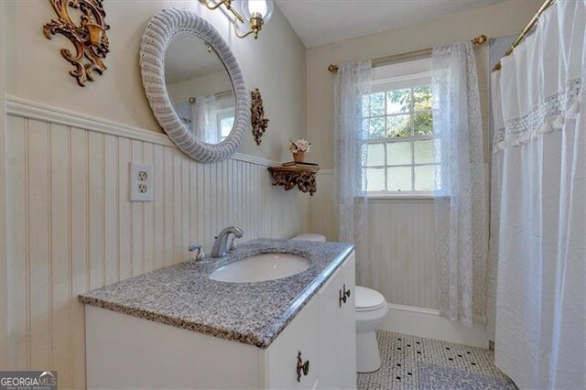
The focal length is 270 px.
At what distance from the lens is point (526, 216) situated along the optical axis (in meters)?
1.36

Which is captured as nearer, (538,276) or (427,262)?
(538,276)

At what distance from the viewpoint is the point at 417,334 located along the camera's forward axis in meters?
1.99

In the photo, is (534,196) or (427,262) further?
(427,262)

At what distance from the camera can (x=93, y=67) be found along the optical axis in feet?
2.42

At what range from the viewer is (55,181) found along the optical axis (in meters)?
0.65

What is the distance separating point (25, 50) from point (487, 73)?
2342 mm

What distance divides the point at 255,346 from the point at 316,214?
1.85 m

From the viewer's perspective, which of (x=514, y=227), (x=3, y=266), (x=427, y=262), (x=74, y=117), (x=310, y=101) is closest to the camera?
(x=3, y=266)

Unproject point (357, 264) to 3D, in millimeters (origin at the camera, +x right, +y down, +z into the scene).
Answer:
(510, 546, 2105)

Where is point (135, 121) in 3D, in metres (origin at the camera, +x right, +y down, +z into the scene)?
(-0.51, -0.24, 0.86)

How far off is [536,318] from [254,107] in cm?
176

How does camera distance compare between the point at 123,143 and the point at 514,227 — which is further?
the point at 514,227

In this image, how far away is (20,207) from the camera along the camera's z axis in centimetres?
59

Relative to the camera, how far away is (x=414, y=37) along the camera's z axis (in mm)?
2006

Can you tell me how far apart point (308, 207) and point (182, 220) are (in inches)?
54.4

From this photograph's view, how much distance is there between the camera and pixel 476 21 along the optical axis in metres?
1.85

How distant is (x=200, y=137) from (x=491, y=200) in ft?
6.04

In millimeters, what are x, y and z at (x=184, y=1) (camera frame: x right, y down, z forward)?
(-427, -763, 1050)

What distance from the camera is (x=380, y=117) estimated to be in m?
2.16

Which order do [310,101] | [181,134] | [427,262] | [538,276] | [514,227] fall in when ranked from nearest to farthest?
[181,134] → [538,276] → [514,227] → [427,262] → [310,101]

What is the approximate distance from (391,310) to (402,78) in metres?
1.80

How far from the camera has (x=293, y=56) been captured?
2100 millimetres
